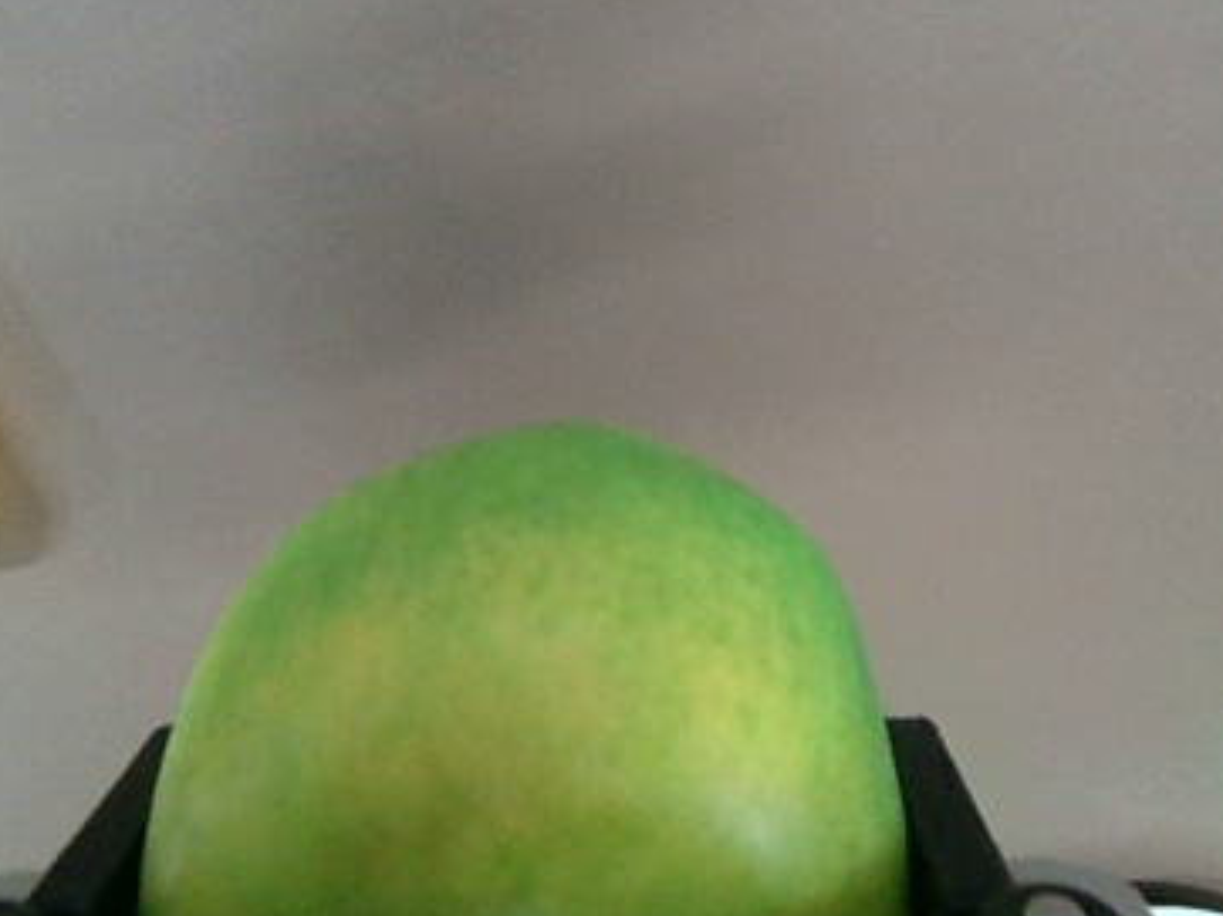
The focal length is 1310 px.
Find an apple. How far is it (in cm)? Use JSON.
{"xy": [532, 806], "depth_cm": 11.0}
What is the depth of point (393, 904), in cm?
11.0
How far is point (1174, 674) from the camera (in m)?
0.477
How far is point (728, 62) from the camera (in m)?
0.361
